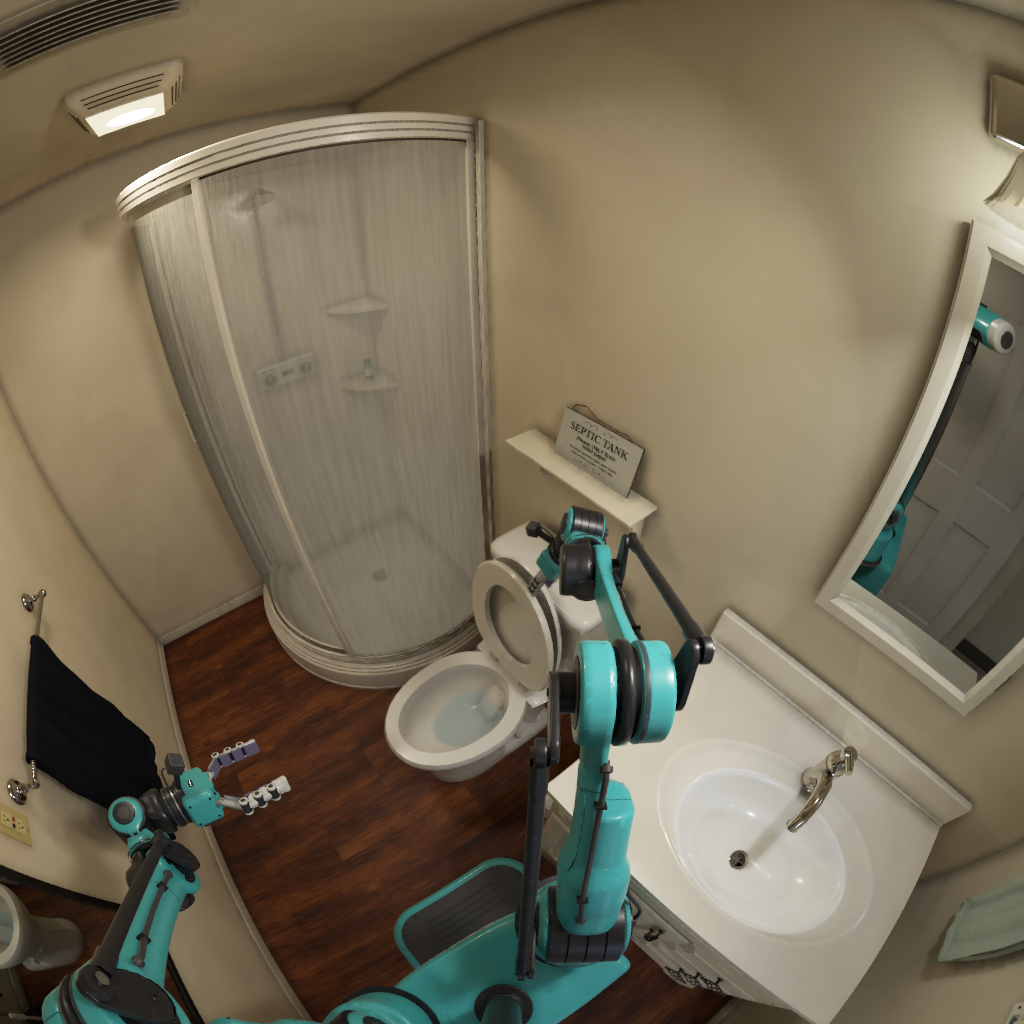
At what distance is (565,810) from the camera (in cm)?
69.2

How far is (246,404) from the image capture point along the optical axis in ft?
3.168

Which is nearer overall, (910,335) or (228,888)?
(910,335)

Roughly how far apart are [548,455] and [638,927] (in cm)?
127.2

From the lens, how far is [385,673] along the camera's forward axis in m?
1.723

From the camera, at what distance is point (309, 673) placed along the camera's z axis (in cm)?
181.9

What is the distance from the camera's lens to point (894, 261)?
386mm

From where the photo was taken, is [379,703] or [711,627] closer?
[711,627]

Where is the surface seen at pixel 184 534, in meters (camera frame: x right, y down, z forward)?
(-1.495, 0.103, 1.706)

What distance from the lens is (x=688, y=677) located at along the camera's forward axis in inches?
13.88

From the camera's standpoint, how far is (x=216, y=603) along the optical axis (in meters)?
1.986

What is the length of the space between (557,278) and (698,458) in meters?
0.493

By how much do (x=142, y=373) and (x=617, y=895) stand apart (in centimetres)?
199.8

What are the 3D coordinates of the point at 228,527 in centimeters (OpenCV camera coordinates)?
(-133.0, 7.3, 185.2)

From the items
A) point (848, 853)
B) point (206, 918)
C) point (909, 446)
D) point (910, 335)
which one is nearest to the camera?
point (910, 335)

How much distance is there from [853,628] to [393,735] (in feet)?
4.025

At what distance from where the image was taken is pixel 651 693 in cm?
34.6

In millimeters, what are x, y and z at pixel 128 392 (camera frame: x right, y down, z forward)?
(-1463, -456, 1261)

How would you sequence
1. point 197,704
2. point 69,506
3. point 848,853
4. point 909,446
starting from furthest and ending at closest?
point 197,704, point 69,506, point 848,853, point 909,446

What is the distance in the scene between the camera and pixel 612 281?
801 millimetres

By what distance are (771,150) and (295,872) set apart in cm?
227.9

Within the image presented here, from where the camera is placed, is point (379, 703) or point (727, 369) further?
point (379, 703)

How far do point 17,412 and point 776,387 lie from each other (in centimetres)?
229.7
